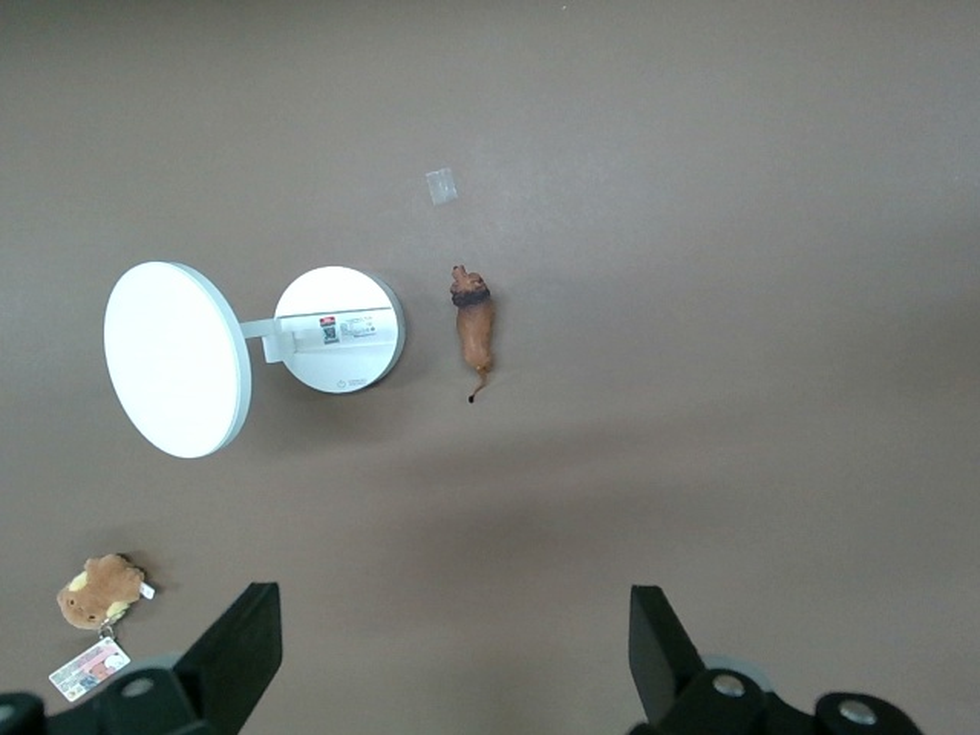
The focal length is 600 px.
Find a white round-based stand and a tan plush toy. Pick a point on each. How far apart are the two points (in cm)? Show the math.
White round-based stand: pixel (340, 326), depth ≈ 55.4 cm
Tan plush toy: pixel (101, 590), depth ≈ 60.3 cm
Offset in the image plane ≈ 37.2 cm
Depth offset = 60.3 − 55.4 = 4.9 cm
Straight-line distance = √(offset in the image plane² + depth offset²) = √(37.2² + 4.9²) = 37.5 cm
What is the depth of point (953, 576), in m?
0.577
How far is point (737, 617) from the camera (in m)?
0.595
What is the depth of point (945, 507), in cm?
56.9
